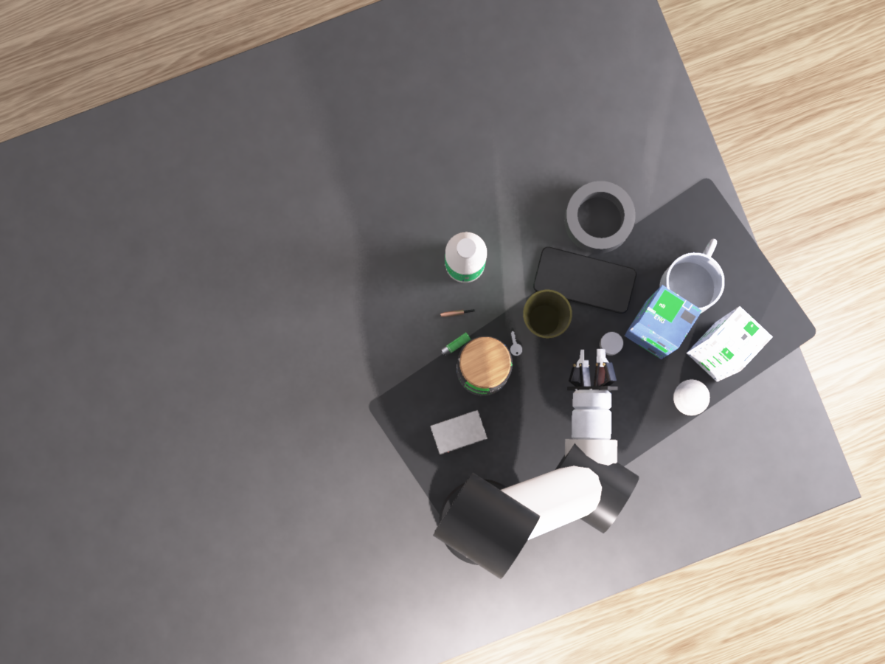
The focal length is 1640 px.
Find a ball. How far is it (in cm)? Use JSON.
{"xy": [691, 397], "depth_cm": 259.8}
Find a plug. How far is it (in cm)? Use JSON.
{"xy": [456, 313], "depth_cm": 266.2}
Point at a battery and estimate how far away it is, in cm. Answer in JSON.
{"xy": [455, 344], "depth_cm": 264.9}
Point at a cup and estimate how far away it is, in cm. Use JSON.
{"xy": [547, 313], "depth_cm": 266.5}
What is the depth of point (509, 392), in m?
2.65
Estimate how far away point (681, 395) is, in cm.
260.6
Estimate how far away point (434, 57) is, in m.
2.71
